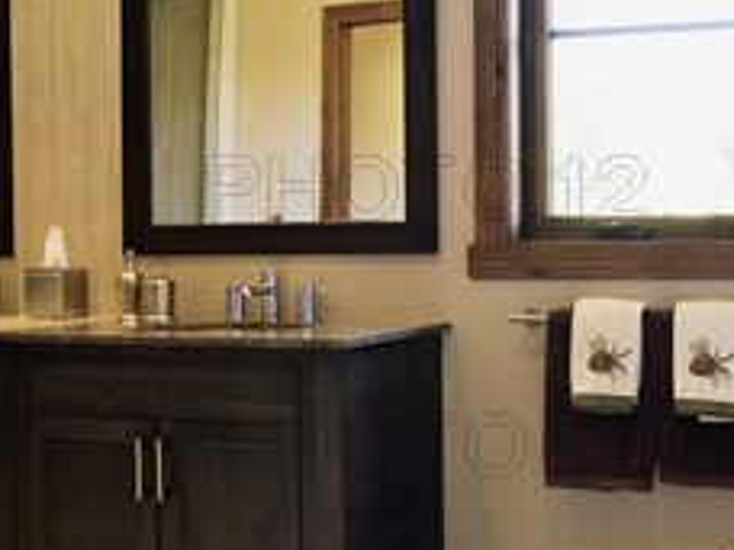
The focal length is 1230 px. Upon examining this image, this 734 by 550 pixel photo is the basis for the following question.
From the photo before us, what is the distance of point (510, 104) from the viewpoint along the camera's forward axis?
112 inches

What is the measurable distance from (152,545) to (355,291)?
2.46 ft

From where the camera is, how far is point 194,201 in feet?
10.5

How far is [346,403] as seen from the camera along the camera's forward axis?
8.25 feet

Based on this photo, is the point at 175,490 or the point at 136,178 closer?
the point at 175,490

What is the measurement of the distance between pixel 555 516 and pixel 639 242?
0.66 m

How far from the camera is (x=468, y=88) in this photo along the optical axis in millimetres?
2869

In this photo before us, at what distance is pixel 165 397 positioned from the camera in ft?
8.78

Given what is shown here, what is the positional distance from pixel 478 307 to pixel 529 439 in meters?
0.33

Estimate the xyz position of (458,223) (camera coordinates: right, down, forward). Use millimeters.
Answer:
(219, -122, 2889)

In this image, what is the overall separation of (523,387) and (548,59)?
775 mm

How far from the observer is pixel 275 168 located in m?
3.09

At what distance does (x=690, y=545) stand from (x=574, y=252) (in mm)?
705

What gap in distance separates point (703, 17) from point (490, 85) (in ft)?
1.67

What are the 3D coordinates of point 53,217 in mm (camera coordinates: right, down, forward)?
(-816, -153, 3368)

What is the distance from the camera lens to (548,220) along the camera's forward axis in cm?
287

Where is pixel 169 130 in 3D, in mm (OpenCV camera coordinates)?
(-494, -369, 3207)

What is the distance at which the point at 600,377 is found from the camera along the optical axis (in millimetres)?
2630

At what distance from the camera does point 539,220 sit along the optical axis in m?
2.88

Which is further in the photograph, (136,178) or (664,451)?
(136,178)
